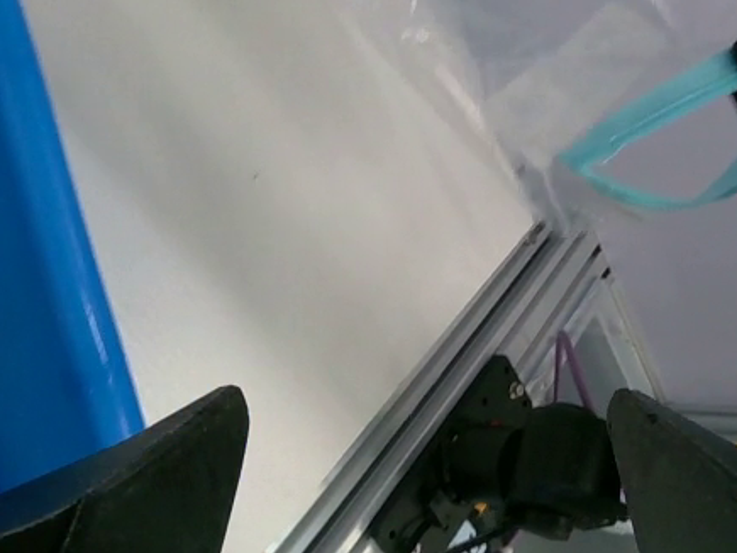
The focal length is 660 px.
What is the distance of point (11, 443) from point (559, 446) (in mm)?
310

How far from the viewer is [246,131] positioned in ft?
1.45

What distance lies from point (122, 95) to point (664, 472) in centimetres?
36.8

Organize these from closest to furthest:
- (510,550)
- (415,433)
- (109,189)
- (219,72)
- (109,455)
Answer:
(109,455) < (109,189) < (219,72) < (415,433) < (510,550)

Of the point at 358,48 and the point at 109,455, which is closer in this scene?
the point at 109,455

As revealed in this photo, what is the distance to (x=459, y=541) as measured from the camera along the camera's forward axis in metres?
0.52

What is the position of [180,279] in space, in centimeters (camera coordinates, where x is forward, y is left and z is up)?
(40.3, 11.0, -0.2)

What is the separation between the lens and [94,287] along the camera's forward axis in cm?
24.8

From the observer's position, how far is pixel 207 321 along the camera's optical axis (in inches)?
16.18

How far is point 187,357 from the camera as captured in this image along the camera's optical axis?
15.77 inches

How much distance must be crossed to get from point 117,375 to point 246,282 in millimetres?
184

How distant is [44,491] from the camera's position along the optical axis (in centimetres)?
9.0

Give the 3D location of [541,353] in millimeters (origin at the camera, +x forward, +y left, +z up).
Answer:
(626, -168, -75)

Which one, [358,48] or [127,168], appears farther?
[358,48]

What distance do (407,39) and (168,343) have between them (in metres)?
0.31

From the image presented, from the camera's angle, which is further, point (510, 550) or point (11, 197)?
point (510, 550)

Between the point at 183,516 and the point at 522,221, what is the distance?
558 mm

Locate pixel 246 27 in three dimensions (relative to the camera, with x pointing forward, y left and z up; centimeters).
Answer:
(45.2, 7.8, 16.2)

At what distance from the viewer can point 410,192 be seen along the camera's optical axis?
1.756ft

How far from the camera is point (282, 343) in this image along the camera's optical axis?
17.42 inches

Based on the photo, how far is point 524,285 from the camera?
626 mm

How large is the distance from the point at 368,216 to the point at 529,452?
8.18 inches

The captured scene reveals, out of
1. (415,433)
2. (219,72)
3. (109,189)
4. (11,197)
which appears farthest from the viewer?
(415,433)
